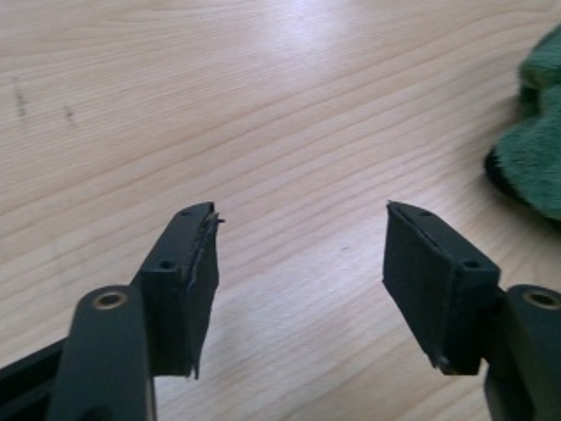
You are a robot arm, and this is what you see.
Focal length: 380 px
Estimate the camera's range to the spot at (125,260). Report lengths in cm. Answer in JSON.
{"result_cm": 14.9}
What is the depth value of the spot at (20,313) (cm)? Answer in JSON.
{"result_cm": 13.7}
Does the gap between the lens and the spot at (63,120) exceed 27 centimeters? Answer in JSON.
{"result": false}
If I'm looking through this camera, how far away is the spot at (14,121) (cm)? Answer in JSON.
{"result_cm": 17.9}
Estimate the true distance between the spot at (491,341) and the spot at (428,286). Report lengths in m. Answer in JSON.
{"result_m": 0.015}
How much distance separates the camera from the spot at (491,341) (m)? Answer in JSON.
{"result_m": 0.072}
